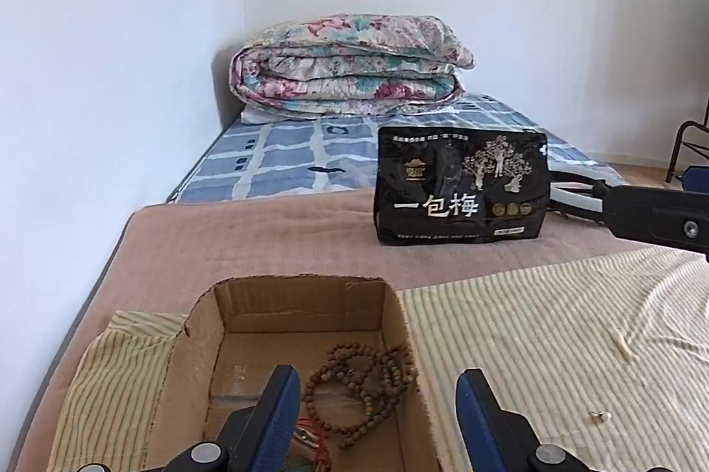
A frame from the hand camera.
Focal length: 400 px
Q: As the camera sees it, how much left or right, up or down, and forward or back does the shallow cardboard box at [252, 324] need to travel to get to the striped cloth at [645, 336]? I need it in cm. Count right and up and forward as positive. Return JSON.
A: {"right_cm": 41.4, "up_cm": -2.1, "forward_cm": 0.4}
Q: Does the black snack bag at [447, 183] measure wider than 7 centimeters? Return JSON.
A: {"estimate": true}
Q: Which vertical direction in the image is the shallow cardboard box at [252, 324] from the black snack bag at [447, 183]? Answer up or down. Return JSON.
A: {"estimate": "down"}
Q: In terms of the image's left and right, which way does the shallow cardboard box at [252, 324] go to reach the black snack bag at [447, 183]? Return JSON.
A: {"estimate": "right"}
